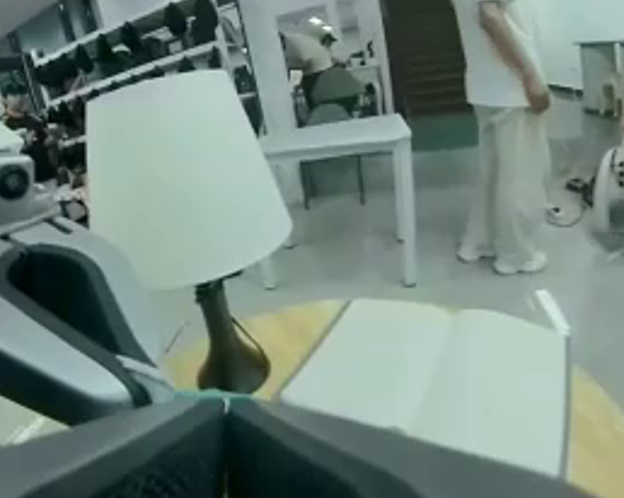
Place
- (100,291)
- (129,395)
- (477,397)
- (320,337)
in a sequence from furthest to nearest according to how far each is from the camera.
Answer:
1. (320,337)
2. (477,397)
3. (100,291)
4. (129,395)

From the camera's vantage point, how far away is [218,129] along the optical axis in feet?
0.978

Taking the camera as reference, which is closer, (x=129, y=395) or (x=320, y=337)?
(x=129, y=395)

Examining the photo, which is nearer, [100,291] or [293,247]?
[100,291]

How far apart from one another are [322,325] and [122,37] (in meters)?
3.022

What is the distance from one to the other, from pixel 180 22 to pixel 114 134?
2750mm

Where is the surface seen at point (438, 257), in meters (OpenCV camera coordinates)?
(0.731, 0.053, 2.123)

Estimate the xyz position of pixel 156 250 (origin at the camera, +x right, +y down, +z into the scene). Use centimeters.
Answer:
(-13.1, 0.2, 28.8)

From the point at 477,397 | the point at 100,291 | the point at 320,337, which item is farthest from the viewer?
the point at 320,337

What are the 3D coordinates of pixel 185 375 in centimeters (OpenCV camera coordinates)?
(-17.4, 18.4, 48.4)

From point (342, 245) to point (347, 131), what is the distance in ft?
2.763

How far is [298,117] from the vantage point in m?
3.442

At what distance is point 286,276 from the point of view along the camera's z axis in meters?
2.184

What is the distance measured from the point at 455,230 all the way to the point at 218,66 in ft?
6.580

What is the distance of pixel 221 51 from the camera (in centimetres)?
236.7

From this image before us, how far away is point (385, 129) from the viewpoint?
1700 millimetres

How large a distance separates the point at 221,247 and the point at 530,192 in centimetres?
182.3

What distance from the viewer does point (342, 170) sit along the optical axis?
332.3cm

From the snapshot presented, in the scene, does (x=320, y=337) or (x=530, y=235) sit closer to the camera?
(x=320, y=337)

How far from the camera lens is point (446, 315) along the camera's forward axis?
20.06 inches

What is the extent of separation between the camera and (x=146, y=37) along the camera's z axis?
8.284 feet

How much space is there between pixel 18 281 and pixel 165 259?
0.530 ft

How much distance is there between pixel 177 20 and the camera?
2326 millimetres
